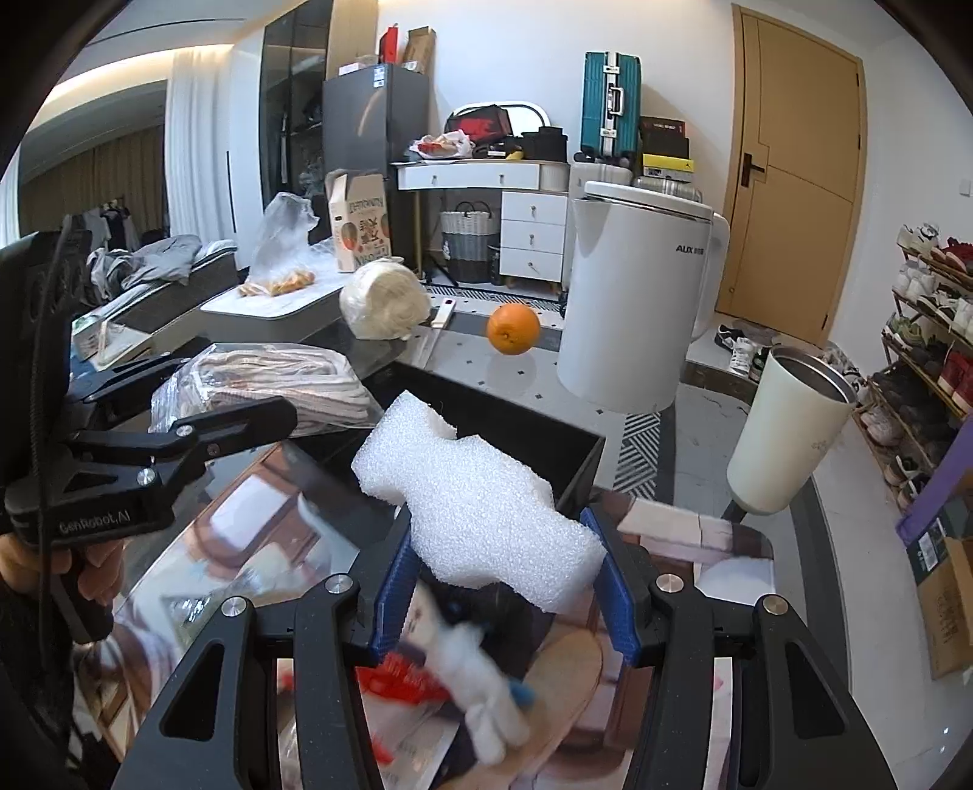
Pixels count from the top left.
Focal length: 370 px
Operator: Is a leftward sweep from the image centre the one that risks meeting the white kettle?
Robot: no
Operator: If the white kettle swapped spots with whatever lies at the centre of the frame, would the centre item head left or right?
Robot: right
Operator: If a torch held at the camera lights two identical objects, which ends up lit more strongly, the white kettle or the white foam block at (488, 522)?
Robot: the white foam block
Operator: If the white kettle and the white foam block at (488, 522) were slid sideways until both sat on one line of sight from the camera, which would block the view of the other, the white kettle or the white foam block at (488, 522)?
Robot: the white foam block
